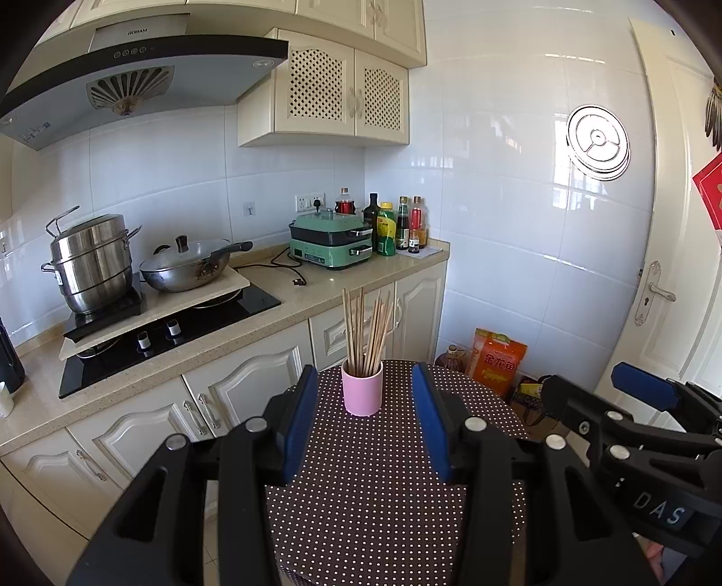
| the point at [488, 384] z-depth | 1.312 meters |
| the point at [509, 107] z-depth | 0.894 meters |
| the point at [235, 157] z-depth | 1.015 meters |
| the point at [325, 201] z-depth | 1.444 meters |
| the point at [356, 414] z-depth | 0.568 meters |
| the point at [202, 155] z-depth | 0.909 meters |
